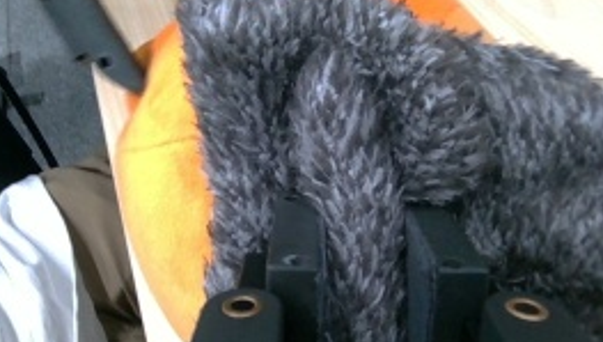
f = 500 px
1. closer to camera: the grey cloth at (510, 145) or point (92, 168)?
The grey cloth at (510, 145) sits closer.
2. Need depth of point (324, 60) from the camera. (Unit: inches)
About 3.2 inches from the camera.
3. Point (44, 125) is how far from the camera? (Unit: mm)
That's 1298 millimeters.
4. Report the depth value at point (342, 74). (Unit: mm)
Approximately 82 millimeters.
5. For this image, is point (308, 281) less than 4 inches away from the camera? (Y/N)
Y
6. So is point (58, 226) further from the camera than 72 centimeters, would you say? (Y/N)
N
